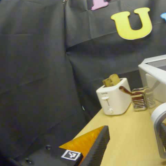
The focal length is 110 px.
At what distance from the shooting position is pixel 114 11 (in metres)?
0.81

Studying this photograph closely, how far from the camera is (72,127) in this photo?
0.92 meters

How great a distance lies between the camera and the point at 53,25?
0.94 metres

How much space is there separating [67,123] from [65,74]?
47.3cm

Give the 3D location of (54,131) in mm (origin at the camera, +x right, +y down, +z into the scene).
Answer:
(-277, 438, 824)

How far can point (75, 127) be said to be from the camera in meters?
0.94

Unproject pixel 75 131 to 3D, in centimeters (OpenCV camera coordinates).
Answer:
(-11.3, 48.7, 93.1)

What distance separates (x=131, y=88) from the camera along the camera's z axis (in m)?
0.84

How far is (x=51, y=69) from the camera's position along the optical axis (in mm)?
909

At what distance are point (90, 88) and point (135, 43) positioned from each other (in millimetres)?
609

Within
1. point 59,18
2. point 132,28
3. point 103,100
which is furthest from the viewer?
point 59,18

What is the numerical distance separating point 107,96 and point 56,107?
1.694ft

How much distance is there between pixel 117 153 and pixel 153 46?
86.1cm

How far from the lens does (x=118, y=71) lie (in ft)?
2.84

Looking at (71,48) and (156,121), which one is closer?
(156,121)

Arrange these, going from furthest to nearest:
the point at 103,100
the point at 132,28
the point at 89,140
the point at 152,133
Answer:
the point at 132,28 → the point at 103,100 → the point at 152,133 → the point at 89,140

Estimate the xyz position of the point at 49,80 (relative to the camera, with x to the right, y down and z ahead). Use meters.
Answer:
(-0.280, -0.019, 0.887)

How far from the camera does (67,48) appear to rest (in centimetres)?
105.1

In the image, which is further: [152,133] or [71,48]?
[71,48]

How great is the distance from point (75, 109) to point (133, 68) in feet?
2.14

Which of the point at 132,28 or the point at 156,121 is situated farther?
the point at 132,28

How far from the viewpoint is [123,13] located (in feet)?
2.52

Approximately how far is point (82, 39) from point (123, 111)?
2.586 ft
